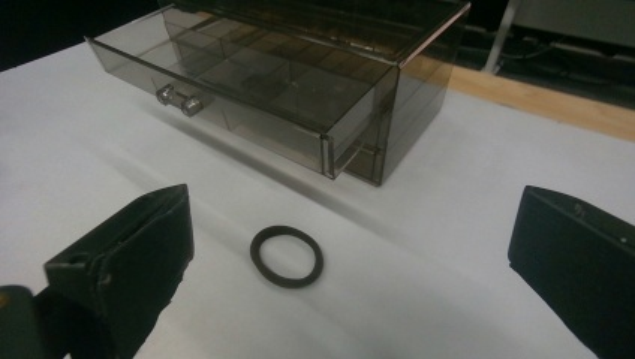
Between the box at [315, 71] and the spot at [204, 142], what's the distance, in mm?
140 millimeters.
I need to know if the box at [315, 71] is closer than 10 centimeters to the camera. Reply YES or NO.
NO.
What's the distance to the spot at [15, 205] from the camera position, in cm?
26.0 centimeters.
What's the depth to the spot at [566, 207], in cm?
7.5 centimeters.
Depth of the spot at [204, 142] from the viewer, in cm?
30.8 centimeters.
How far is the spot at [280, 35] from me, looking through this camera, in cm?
22.7 centimeters.
